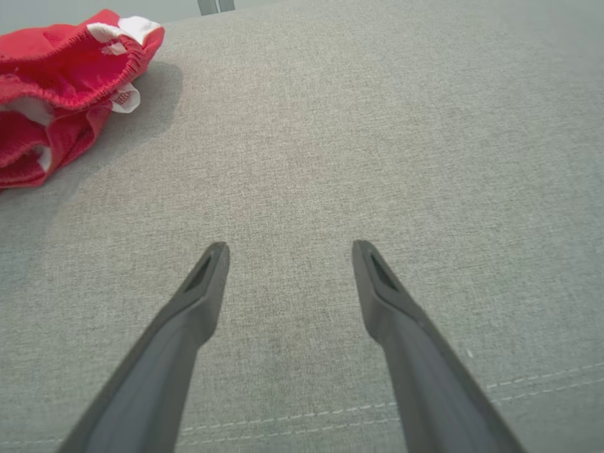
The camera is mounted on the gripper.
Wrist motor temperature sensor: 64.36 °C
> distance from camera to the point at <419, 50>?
27.1 centimetres
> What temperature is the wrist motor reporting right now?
64.36 °C
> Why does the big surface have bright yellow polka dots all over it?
It doesn't; it's plain grey.
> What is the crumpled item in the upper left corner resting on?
A grey fabric surface
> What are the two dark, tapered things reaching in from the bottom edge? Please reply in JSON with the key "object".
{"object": "gripper fingers"}
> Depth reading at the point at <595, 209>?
18.1 centimetres
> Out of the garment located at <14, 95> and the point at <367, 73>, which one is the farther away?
the point at <367, 73>
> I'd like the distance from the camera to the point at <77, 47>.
18.3 centimetres
